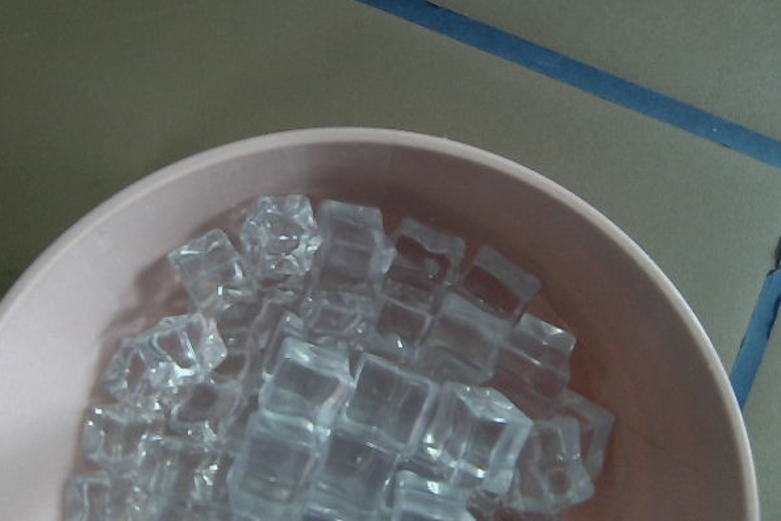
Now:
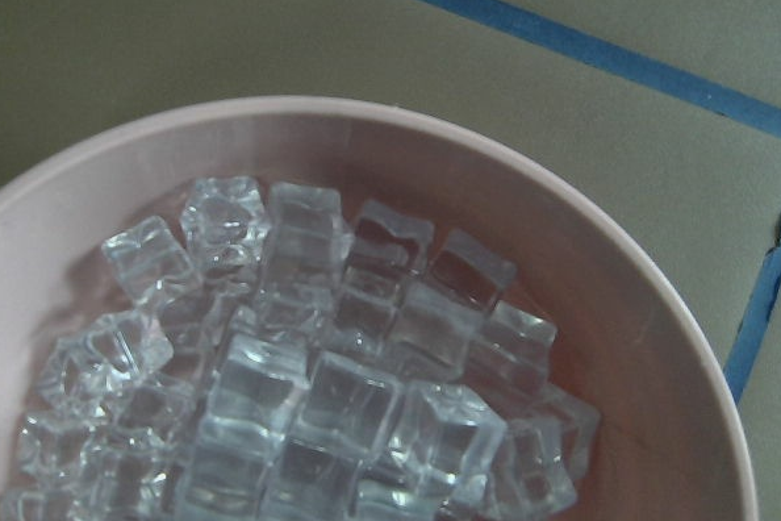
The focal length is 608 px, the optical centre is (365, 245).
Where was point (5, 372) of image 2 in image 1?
[78, 368]
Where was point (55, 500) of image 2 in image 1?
[119, 486]
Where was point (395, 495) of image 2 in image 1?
[430, 485]
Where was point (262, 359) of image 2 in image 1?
[310, 359]
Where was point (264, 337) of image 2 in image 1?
[312, 340]
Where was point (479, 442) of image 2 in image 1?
[506, 439]
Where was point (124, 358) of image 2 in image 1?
[189, 355]
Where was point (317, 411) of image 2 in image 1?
[359, 408]
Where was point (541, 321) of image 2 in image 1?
[561, 331]
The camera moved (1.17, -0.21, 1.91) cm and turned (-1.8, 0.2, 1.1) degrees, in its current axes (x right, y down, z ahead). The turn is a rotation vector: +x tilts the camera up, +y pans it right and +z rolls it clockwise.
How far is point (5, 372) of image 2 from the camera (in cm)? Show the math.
In image 1: (78, 368)
Lens distortion: small
With the camera's turn undone = (78, 368) rotated by (1.8, -0.2, -1.1) degrees = (79, 354)
Parallax in x = 79 - 5 = 74 px
Pixels from centre = 79 - 365 = -286 px
Depth = (focal length × move right - pixels from centre × move ahead) / parallax = (608 × 1.17 - (-286) × 1.91) / 74 = (711.36 - (-546.26)) / 74 = 1257.62 / 74 = 17.0 cm
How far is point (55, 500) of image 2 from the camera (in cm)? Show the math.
In image 1: (119, 486)
Lens distortion: small
With the camera's turn undone = (119, 486) rotated by (1.8, -0.2, -1.1) degrees = (124, 469)
Parallax in x = 124 - 55 = 69 px
Pixels from centre = 124 - 365 = -241 px
Depth = (focal length × move right - pixels from centre × move ahead) / parallax = (608 × 1.17 - (-241) × 1.91) / 69 = (711.36 - (-460.31)) / 69 = 1171.67 / 69 = 17.0 cm
